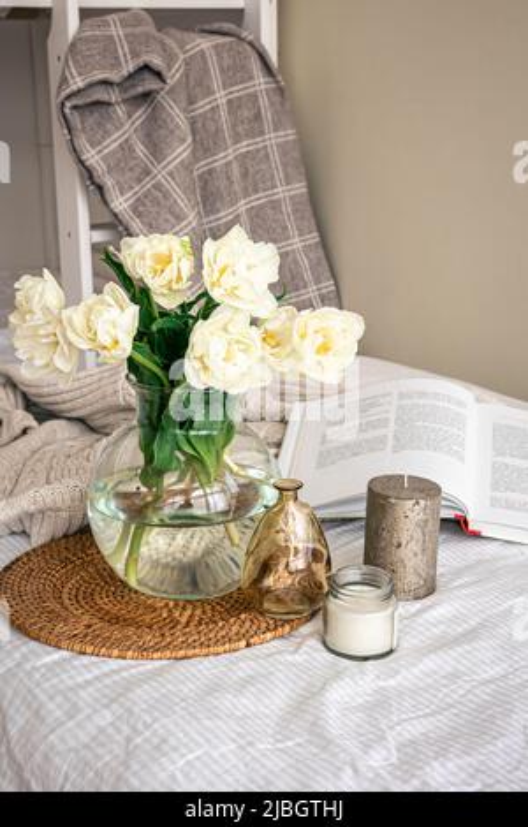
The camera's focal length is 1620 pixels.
> Please compare the book page near (386, 440) and the round glass vase near (178, 500) and say which is nearer to the camera.
the round glass vase
> Range to the gray plaid blanket near (192, 138)?
8.2 ft
> How far into the scene is the white tulip bouquet near (185, 338), counting from the camera?
4.7 ft
> Depth reading at the amber glass vase near (287, 558)?
4.9 ft
> What depth does the camera see the gray pillar candle near (403, 532) at?
5.0 ft
> hey which is further back, point (509, 127) or point (99, 386)
point (509, 127)
> What is the true 3D distance from the book page near (386, 440) to the gray plaid blanket near (192, 138)?
3.1 ft
